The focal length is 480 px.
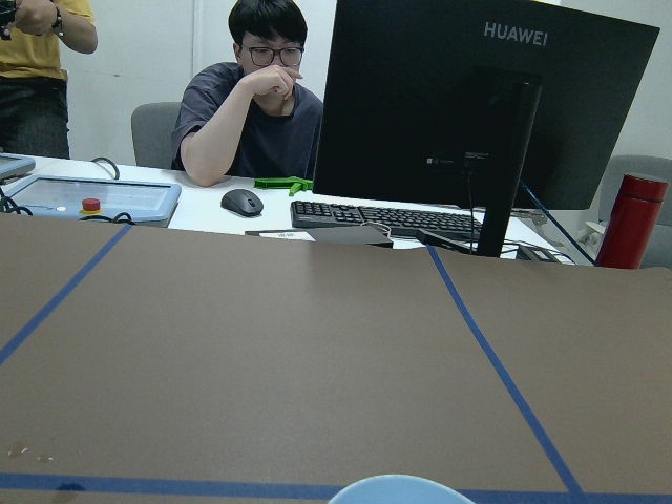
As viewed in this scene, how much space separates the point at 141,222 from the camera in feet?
2.786

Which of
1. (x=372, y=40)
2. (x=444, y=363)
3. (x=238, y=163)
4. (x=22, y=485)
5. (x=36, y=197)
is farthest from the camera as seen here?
(x=238, y=163)

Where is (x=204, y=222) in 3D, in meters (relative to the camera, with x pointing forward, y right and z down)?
(0.949, -0.258, -0.055)

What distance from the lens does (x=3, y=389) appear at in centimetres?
32.8

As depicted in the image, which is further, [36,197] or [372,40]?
[36,197]

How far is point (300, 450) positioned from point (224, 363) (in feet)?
0.345

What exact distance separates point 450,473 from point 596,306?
0.358 m

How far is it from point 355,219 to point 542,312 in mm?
530

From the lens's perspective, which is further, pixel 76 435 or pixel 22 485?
pixel 76 435

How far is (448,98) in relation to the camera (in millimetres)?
721

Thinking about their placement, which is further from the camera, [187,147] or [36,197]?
[187,147]

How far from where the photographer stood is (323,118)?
2.309 feet

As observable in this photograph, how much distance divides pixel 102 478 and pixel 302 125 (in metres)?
1.093

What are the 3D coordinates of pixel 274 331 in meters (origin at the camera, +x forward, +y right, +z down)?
(0.435, -0.055, 0.073)

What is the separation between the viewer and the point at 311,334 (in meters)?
0.439

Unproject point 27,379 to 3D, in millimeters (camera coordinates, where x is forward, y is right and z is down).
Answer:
(339, -217, 91)

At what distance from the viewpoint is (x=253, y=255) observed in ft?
1.912

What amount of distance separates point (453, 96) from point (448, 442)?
538 millimetres

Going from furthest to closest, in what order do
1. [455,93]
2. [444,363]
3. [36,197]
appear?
[36,197] > [455,93] > [444,363]

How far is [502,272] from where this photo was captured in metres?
0.630

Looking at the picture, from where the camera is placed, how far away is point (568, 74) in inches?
29.44

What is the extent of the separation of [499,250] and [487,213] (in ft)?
0.195

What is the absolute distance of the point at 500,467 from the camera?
1.043 feet
